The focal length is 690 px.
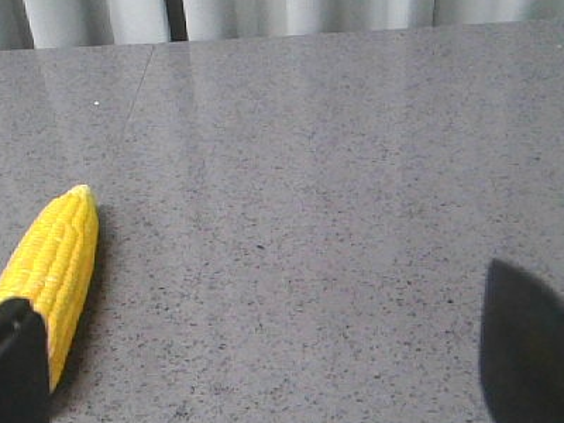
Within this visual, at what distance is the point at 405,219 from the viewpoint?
1.605ft

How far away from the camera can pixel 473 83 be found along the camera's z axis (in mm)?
645

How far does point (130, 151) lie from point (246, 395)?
270 millimetres

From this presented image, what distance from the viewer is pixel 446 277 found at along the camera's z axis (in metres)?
0.443

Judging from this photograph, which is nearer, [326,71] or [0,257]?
[0,257]

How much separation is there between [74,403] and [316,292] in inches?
6.04

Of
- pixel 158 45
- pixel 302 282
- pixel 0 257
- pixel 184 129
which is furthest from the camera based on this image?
pixel 158 45

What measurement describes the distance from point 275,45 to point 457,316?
0.415 meters

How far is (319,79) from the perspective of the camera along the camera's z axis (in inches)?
26.30

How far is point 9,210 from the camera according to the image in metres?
0.517

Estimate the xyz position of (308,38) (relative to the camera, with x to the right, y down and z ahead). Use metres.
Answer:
(0.029, -0.190, 0.751)

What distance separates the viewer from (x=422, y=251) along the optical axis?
0.462 m

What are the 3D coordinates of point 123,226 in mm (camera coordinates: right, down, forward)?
(-114, 11, 497)

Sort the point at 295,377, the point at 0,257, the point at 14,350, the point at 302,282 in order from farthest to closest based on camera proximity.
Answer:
the point at 0,257, the point at 302,282, the point at 295,377, the point at 14,350

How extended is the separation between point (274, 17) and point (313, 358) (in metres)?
0.481

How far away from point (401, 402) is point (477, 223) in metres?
0.161

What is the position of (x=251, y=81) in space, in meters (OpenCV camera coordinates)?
(-0.030, -0.128, 0.672)

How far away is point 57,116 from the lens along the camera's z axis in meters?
0.631

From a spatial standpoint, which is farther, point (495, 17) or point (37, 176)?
point (495, 17)

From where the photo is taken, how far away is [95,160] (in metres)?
0.569

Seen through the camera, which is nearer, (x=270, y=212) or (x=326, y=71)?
(x=270, y=212)

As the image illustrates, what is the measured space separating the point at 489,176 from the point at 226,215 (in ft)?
0.652

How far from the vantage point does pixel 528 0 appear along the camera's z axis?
0.748 meters
